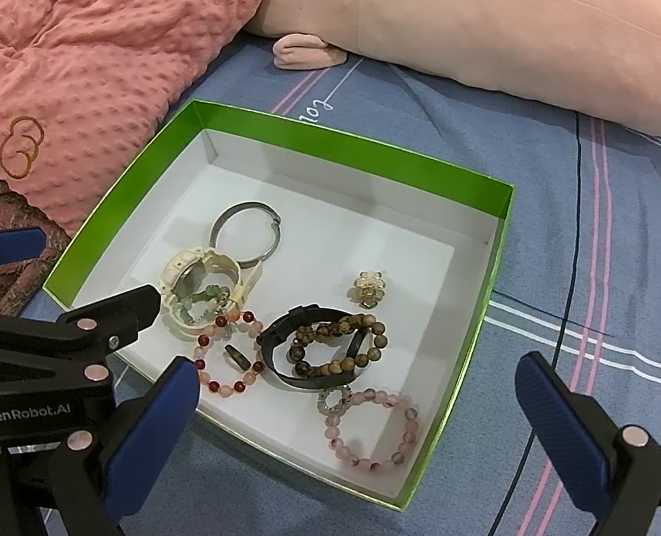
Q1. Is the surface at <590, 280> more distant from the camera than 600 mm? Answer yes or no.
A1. no

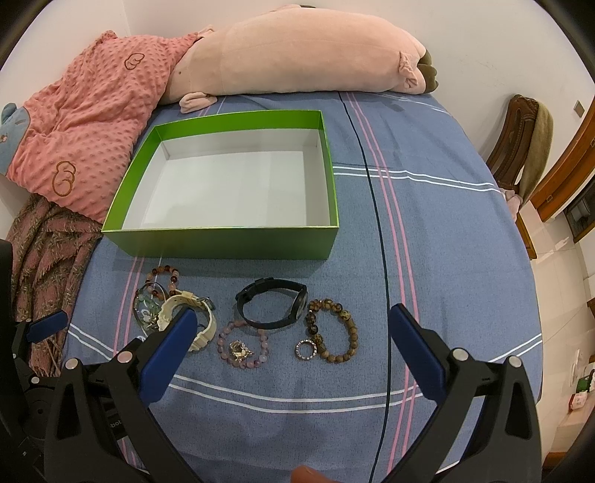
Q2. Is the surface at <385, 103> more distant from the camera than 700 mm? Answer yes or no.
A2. no

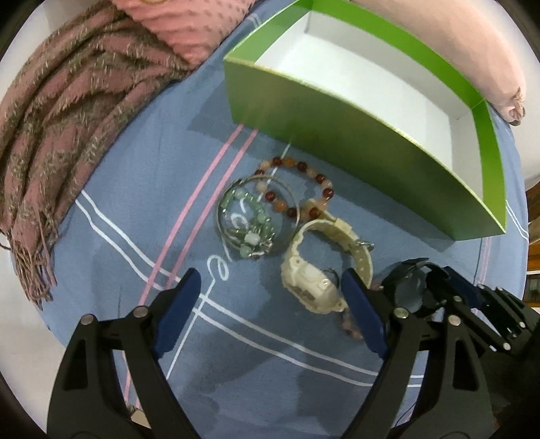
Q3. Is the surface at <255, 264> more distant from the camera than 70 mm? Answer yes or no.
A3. yes

